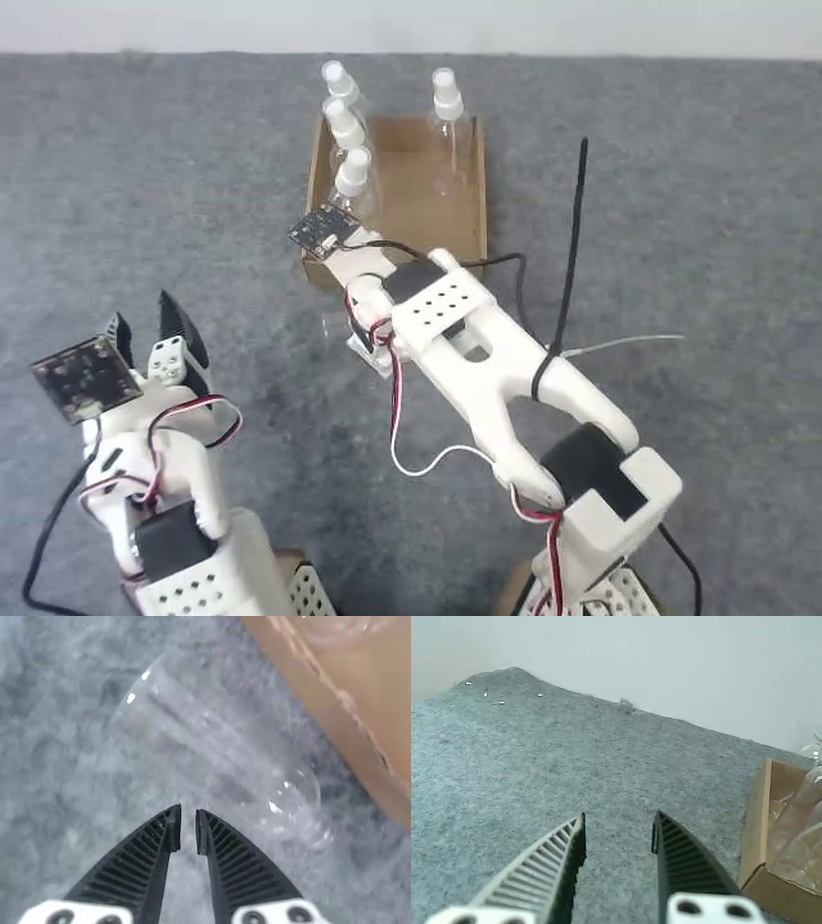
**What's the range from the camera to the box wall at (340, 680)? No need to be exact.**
0.16 metres

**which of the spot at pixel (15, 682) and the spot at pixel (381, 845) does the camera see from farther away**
the spot at pixel (381, 845)

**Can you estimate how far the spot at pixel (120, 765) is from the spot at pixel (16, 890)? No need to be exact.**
0.10 metres

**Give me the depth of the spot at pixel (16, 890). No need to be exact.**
0.17 metres

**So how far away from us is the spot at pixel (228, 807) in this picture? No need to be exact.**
0.16 metres

